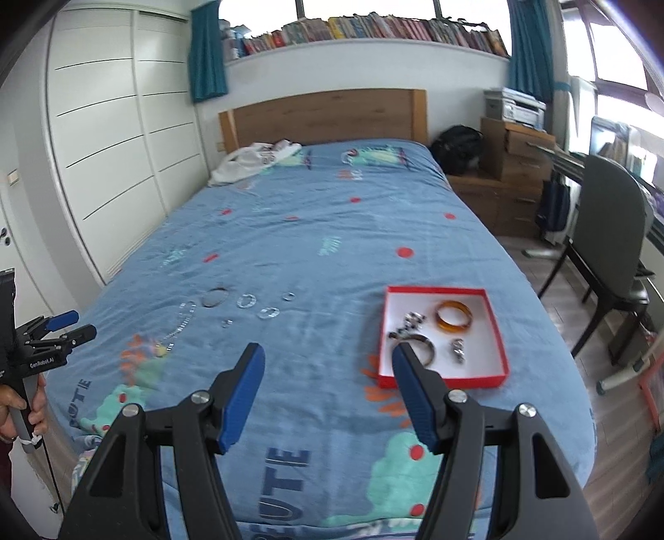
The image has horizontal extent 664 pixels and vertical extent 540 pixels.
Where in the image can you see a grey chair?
(610,249)

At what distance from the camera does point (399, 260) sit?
0.60 metres

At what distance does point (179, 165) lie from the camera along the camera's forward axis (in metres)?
1.53

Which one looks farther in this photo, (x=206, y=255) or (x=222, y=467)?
(x=206, y=255)

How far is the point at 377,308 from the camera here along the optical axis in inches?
19.08

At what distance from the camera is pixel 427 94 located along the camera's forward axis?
1359 mm

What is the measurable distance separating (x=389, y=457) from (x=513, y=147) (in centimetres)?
173.8

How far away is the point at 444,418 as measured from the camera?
0.07m

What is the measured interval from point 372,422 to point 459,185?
1574 millimetres

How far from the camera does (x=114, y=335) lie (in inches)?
19.00

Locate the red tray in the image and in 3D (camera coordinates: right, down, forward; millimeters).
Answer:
[444,335], at (207, 99, 414)

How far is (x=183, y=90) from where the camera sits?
4.466 ft

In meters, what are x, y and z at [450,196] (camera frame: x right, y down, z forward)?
(0.525, -0.358, 0.967)

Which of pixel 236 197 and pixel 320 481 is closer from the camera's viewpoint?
pixel 320 481

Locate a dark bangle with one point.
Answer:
(428, 348)

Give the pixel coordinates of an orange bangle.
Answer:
(453, 317)

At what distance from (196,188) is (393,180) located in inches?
61.59

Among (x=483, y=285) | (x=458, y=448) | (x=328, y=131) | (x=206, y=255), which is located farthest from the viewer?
(x=328, y=131)

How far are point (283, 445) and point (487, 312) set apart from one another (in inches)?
16.19

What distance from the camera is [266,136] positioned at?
65.42 inches

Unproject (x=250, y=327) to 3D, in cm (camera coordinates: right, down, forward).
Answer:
(-15.2, 9.3, 47.6)
